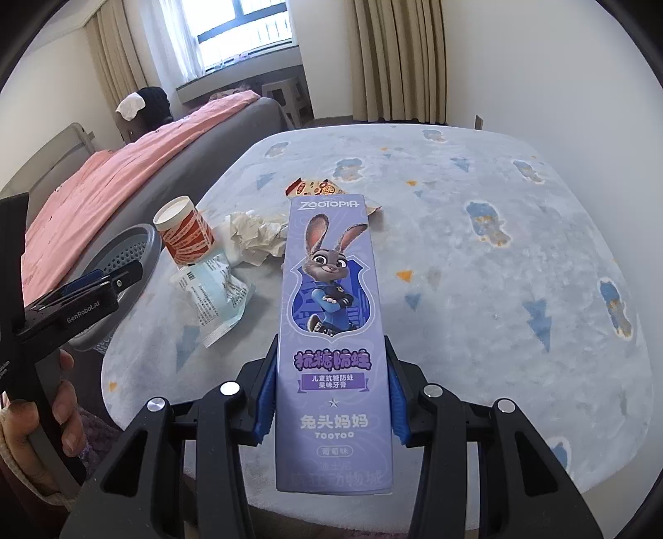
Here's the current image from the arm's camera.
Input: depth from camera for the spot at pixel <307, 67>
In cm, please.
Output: 146.3
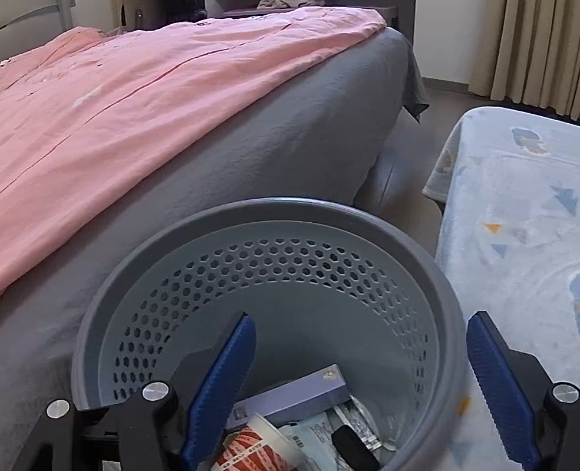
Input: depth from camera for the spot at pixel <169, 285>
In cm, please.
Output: 31.2
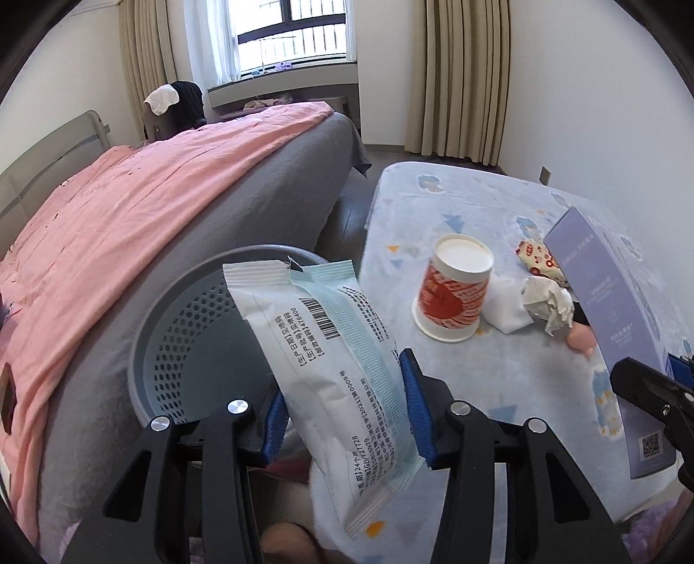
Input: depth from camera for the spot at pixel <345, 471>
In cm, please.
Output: 8.0
